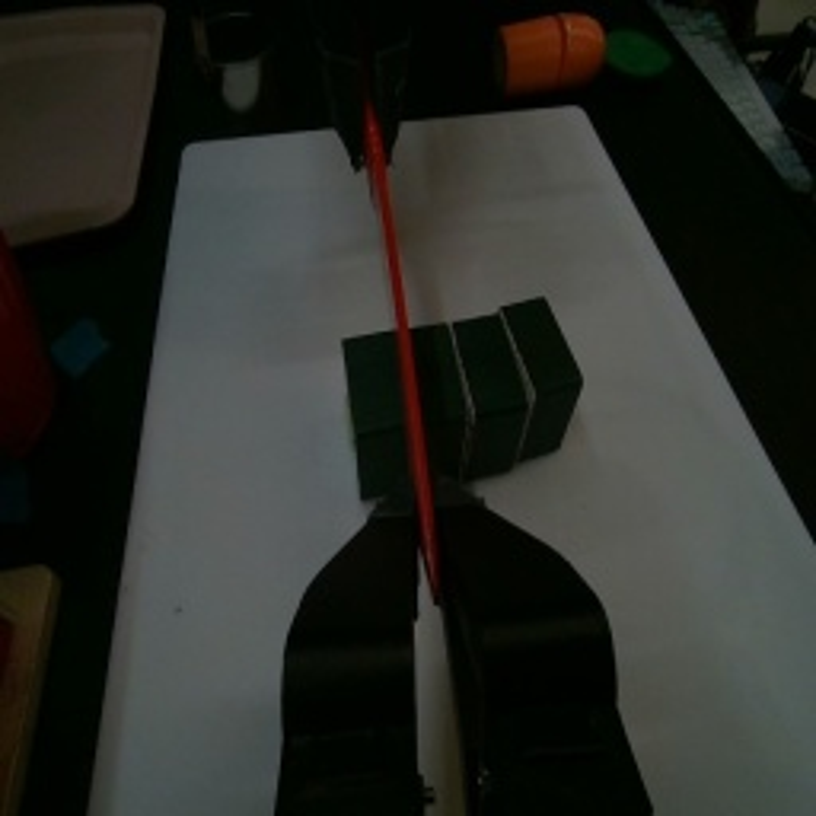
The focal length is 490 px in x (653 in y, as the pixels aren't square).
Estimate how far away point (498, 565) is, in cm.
8.7
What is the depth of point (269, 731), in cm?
16.5
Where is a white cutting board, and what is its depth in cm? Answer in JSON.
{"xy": [256, 415], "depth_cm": 22.8}
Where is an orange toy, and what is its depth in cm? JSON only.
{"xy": [549, 43], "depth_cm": 34.3}
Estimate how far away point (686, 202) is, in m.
0.314
